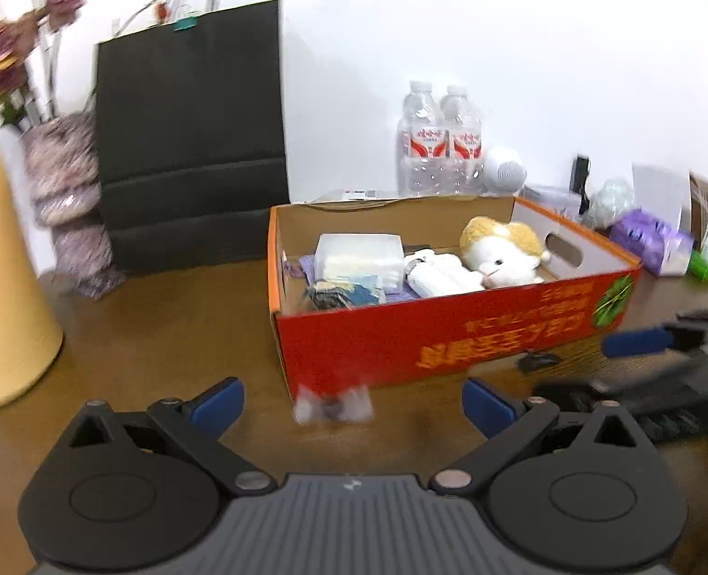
(1) Is the plush toy located at (499, 256) nearer the camera than the red cardboard box located at (448, 341) is?
(a) Yes
(b) No
Solution: b
(2) From the camera's point of view, which is nearer: the dark packet located at (342, 292) or the black paper bag located at (190, 134)?
(a) the black paper bag
(b) the dark packet
Solution: b
(3) Ranking the surface at (582, 120) and the surface at (118, 185) by distance from the camera, which comes out farther?
(a) the surface at (582, 120)
(b) the surface at (118, 185)
Solution: a
(4) Does the patterned vase located at (69, 202) fall at a range of less than 20 centimetres from the camera?
(a) Yes
(b) No
Solution: b
(5) what depth is the surface at (463, 419) at
(a) 20.1 centimetres
(b) 10.4 centimetres
Solution: a
(6) Estimate depth: the surface at (479, 16).
(a) 12.2 centimetres
(b) 41.1 centimetres
(c) 75.5 centimetres
(d) 22.4 centimetres
Solution: b
